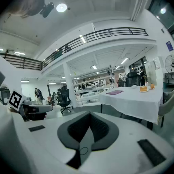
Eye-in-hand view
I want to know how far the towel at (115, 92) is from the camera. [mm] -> Measured from the camera, the towel at (115, 92) is 974 mm away.
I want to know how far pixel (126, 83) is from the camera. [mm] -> Measured from the camera, pixel (126, 83) is 1423 mm away.
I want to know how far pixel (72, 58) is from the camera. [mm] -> Measured from the camera, pixel (72, 58) is 2346 mm away.
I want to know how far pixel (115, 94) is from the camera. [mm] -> Measured from the camera, pixel (115, 94) is 881 mm away.
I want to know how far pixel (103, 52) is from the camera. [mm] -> Measured from the camera, pixel (103, 52) is 2568 mm away.
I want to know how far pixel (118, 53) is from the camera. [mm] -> Measured from the camera, pixel (118, 53) is 2748 mm away.
